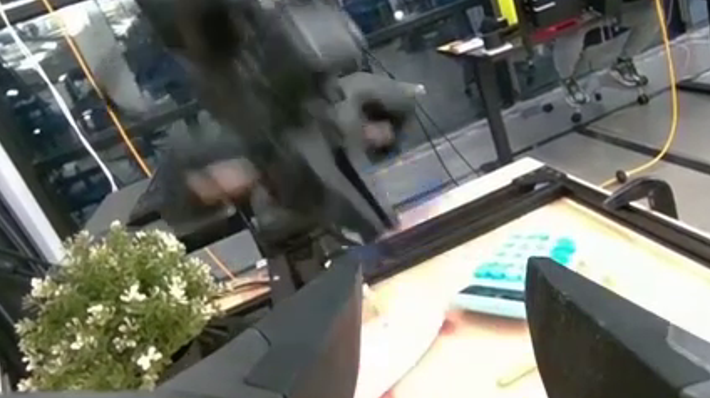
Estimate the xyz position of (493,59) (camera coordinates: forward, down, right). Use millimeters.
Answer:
(2334, -620, 614)

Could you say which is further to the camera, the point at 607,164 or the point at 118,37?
the point at 118,37

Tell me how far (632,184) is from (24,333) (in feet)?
2.175

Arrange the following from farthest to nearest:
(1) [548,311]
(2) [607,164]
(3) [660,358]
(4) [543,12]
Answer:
1. (2) [607,164]
2. (4) [543,12]
3. (1) [548,311]
4. (3) [660,358]

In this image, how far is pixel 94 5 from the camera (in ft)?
10.622

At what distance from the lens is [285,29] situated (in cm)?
33.9

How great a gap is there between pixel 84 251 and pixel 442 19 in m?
3.416

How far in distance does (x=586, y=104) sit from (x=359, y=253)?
3051mm

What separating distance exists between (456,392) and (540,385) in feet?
0.246

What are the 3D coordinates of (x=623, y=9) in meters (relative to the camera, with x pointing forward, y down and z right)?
(2.262, -0.839, 1.186)

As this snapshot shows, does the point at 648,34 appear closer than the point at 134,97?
Yes

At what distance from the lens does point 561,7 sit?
2.216 m

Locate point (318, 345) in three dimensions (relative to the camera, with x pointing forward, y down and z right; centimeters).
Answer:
(6.9, 1.8, -0.4)

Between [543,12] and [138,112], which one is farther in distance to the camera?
[138,112]

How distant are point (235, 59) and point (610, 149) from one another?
2.843m

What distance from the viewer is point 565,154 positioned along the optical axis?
9.598ft

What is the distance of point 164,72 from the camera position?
340.3 centimetres

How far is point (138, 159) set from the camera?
3.504 metres

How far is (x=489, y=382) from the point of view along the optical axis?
0.478 m

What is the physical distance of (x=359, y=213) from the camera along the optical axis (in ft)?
1.086

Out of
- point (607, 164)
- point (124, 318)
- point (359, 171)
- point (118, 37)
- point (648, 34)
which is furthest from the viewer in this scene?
point (118, 37)

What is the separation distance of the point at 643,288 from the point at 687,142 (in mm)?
2462

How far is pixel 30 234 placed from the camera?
126.00 inches
